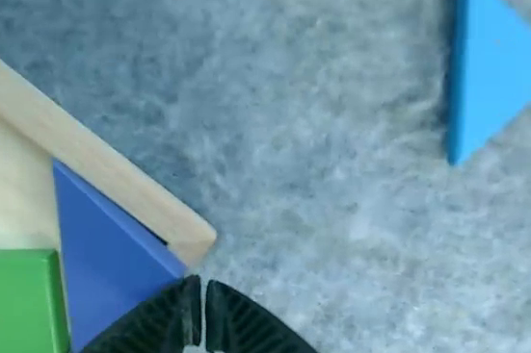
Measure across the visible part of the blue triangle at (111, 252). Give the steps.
Physical size ≈ 3.0 cm
Endpoints: (62, 257), (165, 248)
Size in the image = √((165 − 62)² + (257 − 248)²) = 103 px
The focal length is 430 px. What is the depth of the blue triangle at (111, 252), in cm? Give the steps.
Depth = focal length × physical size ÷ size in the image = 430 × 3.0 ÷ 103 = 12.5 cm
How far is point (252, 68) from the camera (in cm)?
12.0
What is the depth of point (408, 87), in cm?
12.0
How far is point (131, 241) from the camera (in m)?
0.123
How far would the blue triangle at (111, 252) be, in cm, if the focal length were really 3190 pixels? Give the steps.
Depth = focal length × physical size ÷ size in the image = 3190 × 3.0 ÷ 103 = 92.9 cm
